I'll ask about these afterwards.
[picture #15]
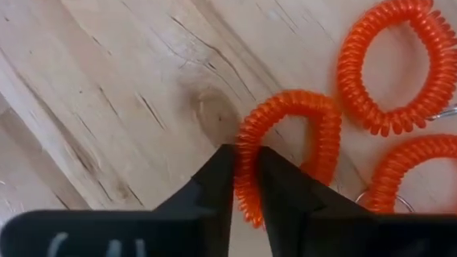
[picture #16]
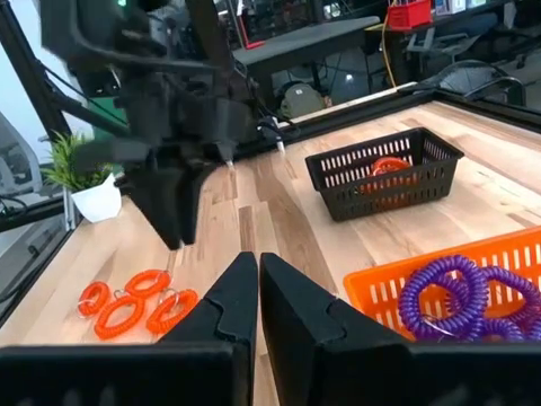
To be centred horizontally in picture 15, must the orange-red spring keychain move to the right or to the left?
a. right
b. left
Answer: b. left
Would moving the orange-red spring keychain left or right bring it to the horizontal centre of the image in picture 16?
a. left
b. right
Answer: b. right
